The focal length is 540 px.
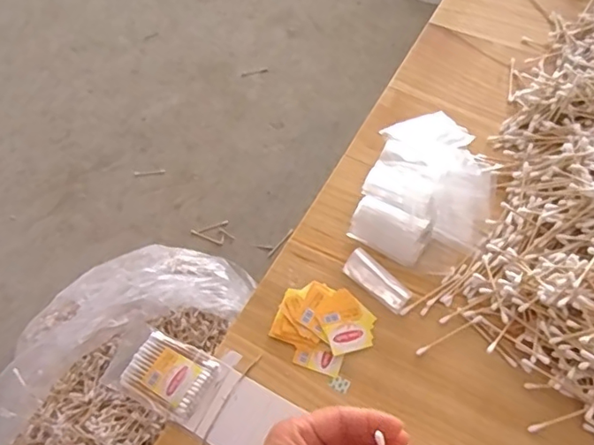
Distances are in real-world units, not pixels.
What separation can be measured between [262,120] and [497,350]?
881mm

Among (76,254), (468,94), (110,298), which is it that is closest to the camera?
(468,94)

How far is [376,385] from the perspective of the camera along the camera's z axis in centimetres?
46.4

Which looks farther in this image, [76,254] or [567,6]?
[76,254]

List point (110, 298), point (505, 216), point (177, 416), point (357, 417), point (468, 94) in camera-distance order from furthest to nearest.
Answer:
point (110, 298) > point (468, 94) > point (505, 216) > point (177, 416) > point (357, 417)

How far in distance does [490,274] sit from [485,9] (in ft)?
1.210

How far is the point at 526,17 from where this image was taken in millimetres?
674

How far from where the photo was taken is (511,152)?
56.8 centimetres

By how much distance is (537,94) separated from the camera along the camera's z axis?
0.576 m

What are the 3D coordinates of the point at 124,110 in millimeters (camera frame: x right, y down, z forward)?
(-423, -274, 1332)

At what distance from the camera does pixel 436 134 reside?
1.848 ft

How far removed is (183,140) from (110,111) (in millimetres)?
238

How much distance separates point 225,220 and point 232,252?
0.223 ft

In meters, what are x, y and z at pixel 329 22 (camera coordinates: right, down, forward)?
(0.084, -0.521, 1.416)

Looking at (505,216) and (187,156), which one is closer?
(505,216)

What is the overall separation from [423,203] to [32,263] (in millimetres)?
910

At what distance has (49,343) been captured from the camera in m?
0.819

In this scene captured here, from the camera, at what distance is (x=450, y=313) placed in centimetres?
48.8

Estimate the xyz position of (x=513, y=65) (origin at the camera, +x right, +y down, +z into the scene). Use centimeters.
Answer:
(24.9, -18.1, 62.7)

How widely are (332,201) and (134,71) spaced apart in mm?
998

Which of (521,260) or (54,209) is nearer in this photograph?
(521,260)

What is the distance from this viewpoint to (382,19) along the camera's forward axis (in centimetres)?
139.1

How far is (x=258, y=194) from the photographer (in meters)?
1.149
